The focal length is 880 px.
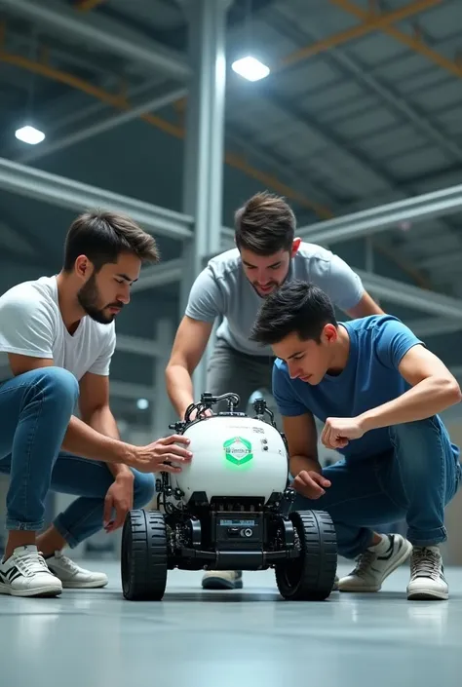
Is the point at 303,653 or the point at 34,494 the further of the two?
the point at 34,494

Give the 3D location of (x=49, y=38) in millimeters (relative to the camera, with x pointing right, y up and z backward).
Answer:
(-1259, 2114, -6125)

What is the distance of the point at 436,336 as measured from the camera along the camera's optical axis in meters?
6.88

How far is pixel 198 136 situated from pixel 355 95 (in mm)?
2749

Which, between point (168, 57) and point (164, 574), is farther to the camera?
point (168, 57)

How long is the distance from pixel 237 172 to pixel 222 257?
17.0 feet

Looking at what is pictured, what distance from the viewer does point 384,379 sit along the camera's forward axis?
1.91 metres

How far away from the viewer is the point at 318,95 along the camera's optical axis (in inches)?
272

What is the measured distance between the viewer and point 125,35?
5008mm

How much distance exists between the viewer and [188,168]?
4461 millimetres

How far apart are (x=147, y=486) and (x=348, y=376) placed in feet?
1.89

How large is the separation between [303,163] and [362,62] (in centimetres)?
133

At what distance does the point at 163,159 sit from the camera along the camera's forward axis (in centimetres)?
718

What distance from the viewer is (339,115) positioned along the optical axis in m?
7.09

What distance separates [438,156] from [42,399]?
6.06 m

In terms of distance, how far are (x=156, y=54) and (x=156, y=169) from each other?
261 centimetres

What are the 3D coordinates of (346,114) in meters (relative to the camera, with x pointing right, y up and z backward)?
(0.92, 1.83, -7.05)

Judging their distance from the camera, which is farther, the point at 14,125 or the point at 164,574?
the point at 14,125

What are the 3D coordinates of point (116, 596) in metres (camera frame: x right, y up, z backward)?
(-0.23, -0.51, -1.79)

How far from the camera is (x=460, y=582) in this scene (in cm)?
289

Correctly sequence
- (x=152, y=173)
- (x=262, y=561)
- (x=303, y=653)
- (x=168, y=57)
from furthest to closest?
(x=152, y=173)
(x=168, y=57)
(x=262, y=561)
(x=303, y=653)

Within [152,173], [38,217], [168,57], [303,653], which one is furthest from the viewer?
[152,173]

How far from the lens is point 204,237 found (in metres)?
4.27
